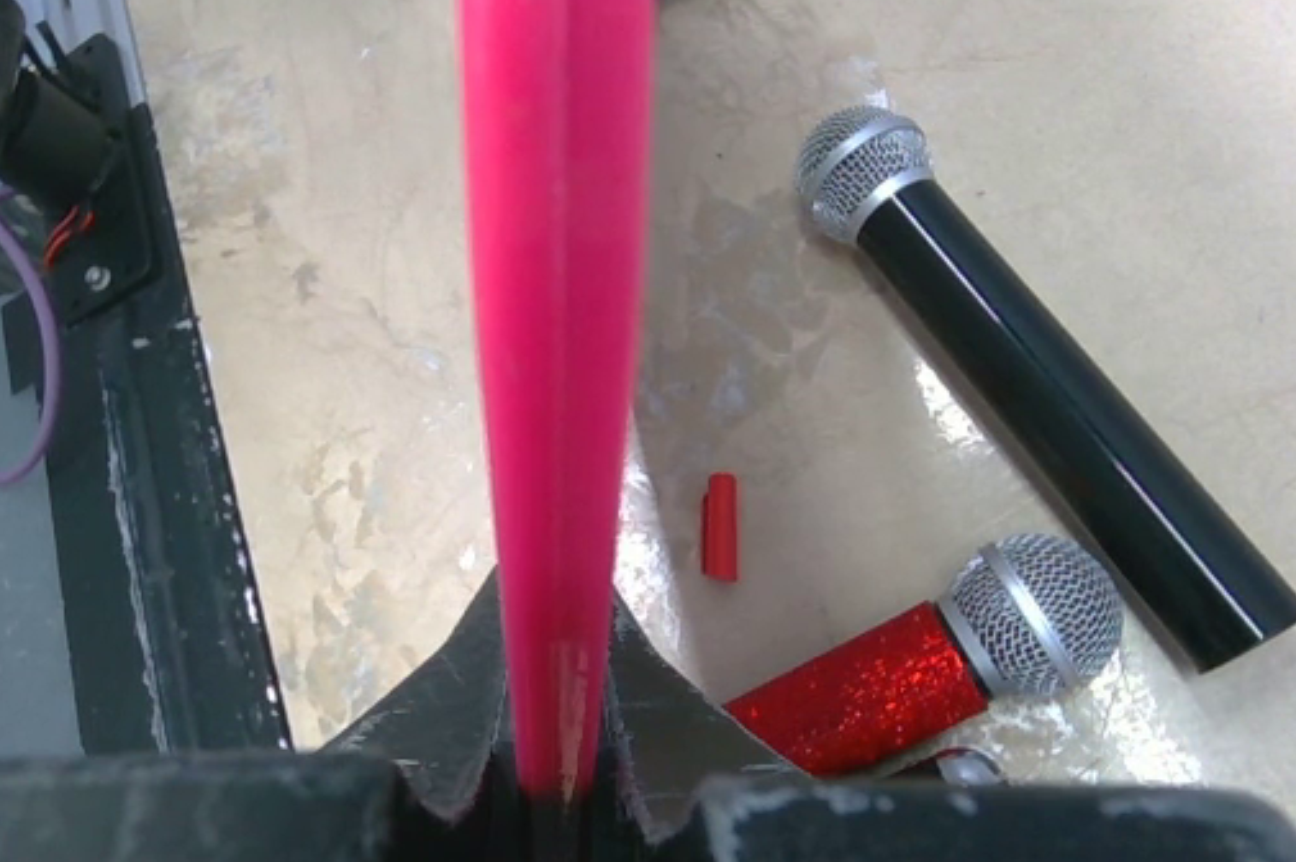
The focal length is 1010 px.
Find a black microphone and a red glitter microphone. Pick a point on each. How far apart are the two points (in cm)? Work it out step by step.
Black microphone: at (868, 193), depth ≈ 36.0 cm
Red glitter microphone: at (1027, 619), depth ≈ 29.5 cm
Offset in the image plane ≈ 14.5 cm
Depth offset = 36.0 - 29.5 = 6.5 cm
Distance = sqrt(offset in the image plane^2 + depth offset^2) = sqrt(14.5^2 + 6.5^2) = 15.9 cm
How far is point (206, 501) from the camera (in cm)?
49.6
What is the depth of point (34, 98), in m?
0.529
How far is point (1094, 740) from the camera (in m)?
0.319
